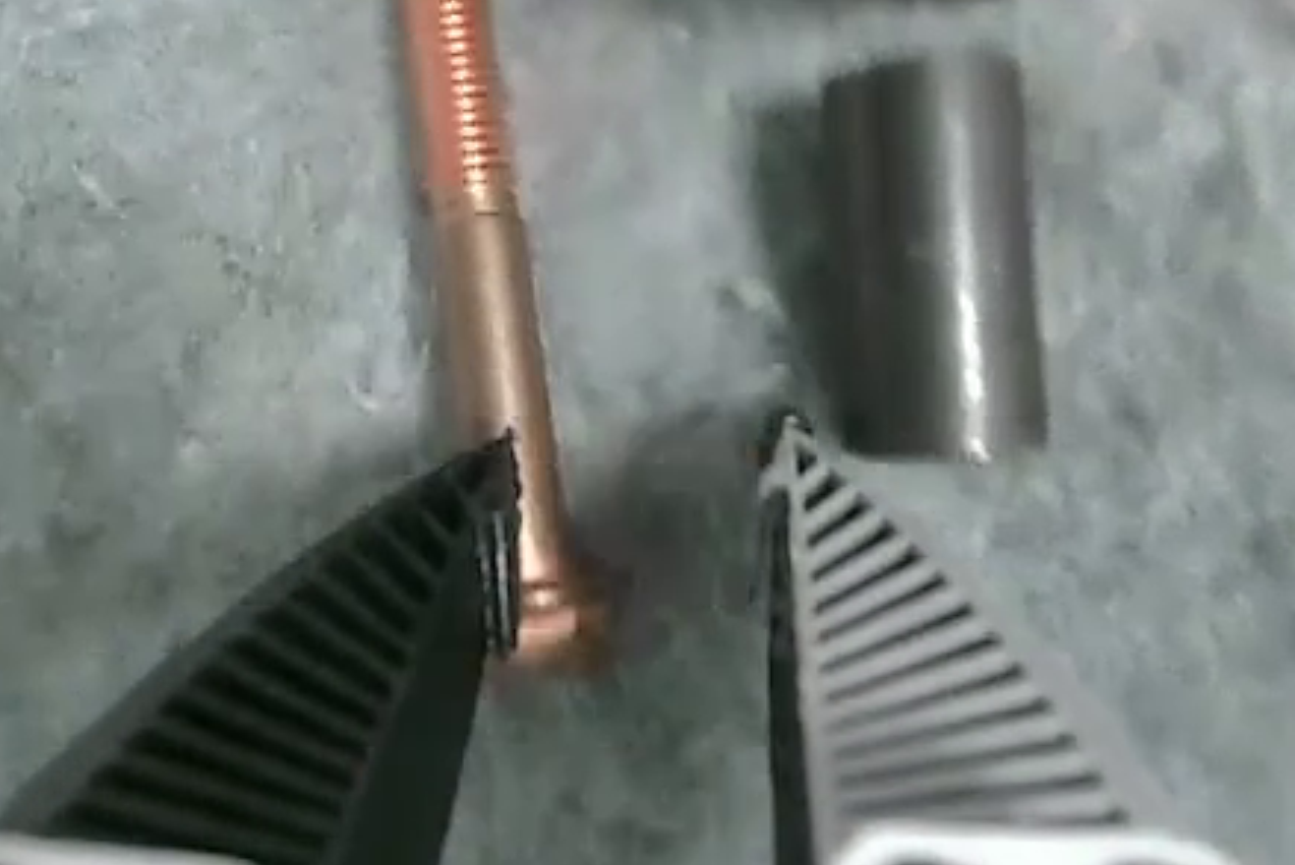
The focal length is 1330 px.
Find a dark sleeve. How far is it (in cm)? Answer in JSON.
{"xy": [939, 261], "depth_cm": 11.7}
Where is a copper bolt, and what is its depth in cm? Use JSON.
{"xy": [476, 243], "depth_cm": 13.6}
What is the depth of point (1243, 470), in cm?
12.0
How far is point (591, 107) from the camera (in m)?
0.14
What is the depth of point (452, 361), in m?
0.14
